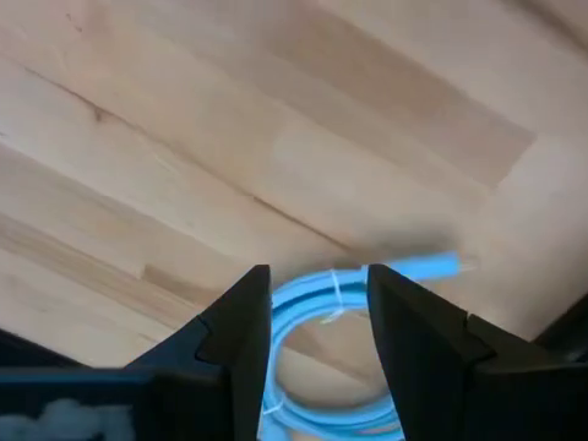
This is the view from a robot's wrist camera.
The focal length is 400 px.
Prompt: how far ahead of the gripper tips is the coil seen at x=322, y=321 along its axis
[cm]
Response: Approx. 12.4 cm.

Prompt: Up or down in my own frame, to aim at the coil seen at x=322, y=321?
Response: Down, in its own frame.

